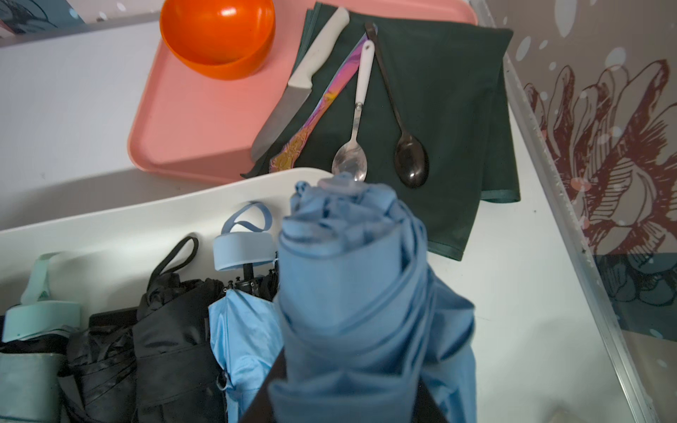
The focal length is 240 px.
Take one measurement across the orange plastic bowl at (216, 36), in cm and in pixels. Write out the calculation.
Physical span ≈ 10.7 cm
Opposite edges: (163, 40), (273, 40)
Span in pixels = 273 - 163 = 110 px
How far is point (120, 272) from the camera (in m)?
0.237
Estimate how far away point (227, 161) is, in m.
0.267
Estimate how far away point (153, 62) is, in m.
0.280
